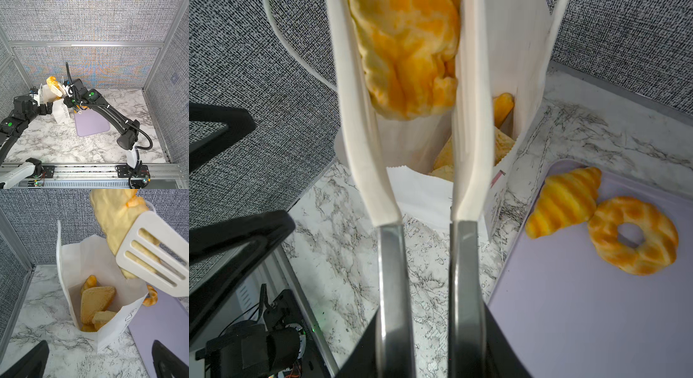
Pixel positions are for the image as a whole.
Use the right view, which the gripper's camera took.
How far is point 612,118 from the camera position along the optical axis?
39.7 centimetres

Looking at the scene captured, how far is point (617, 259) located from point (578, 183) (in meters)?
0.112

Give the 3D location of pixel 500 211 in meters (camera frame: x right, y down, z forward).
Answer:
(0.109, 0.039, 0.397)

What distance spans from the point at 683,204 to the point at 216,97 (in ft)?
2.600

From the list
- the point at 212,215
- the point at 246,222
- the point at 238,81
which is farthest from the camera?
the point at 212,215

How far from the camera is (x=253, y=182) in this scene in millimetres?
493

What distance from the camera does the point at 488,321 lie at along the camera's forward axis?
76mm

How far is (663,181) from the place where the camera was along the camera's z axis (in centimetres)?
34.8

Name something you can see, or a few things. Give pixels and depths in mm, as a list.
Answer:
- striped croissant (563, 202): 331 mm
- lavender tray (616, 311): 312 mm

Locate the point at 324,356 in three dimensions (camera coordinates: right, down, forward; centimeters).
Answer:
(-21.5, 28.9, 39.3)

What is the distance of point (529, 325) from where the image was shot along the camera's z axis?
332 millimetres

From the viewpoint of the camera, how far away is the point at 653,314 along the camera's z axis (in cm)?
30.1

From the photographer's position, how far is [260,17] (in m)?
0.349

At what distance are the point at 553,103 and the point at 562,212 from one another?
0.228 metres

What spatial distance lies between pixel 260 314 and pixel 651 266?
69.3 cm

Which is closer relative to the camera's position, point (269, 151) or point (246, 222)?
point (246, 222)

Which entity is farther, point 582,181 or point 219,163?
point 219,163

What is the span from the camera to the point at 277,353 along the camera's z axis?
34.9 centimetres
